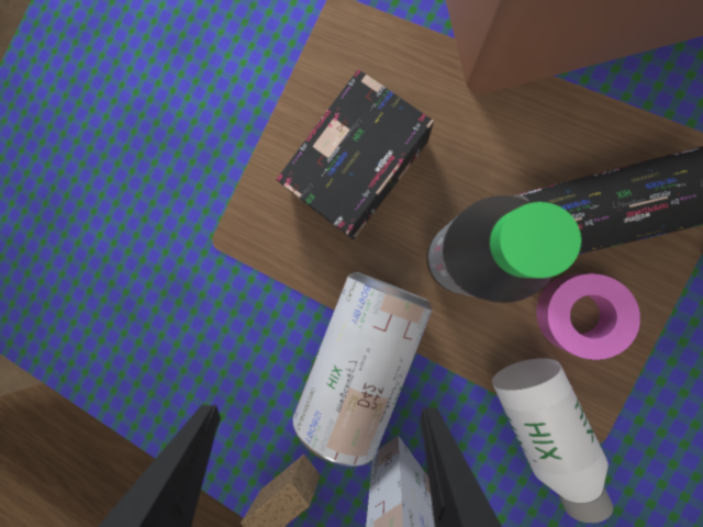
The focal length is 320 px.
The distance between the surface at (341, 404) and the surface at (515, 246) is 14.5 cm.
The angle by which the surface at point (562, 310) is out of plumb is 90°.
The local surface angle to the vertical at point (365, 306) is 69°.
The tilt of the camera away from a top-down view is 7°.
